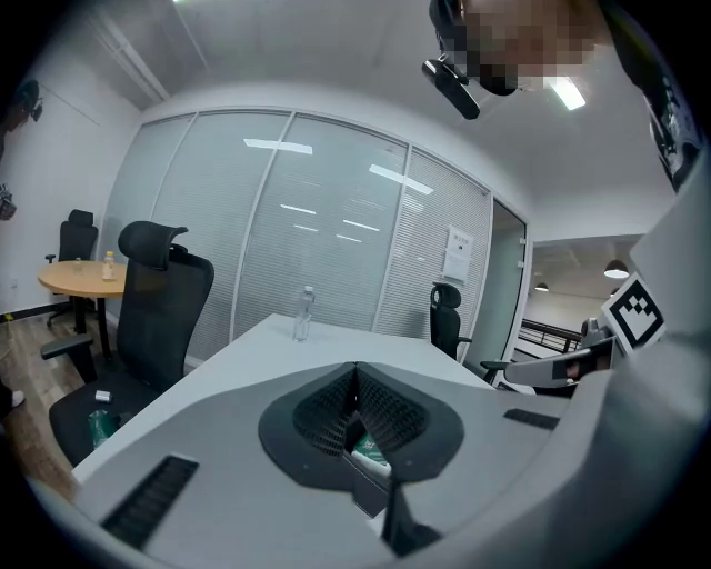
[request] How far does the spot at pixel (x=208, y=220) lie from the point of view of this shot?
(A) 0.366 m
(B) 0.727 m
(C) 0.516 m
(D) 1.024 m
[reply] D
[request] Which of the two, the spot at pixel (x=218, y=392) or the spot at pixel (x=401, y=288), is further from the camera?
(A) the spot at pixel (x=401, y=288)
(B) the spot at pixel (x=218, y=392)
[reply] A
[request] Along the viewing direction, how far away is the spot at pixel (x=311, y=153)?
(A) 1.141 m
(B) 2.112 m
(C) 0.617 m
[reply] A
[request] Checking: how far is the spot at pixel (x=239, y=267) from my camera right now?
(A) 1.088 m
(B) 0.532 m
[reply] A
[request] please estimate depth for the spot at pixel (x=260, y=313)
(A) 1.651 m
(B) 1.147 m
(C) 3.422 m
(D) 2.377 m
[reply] B
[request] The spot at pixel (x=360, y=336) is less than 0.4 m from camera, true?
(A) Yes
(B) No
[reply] B
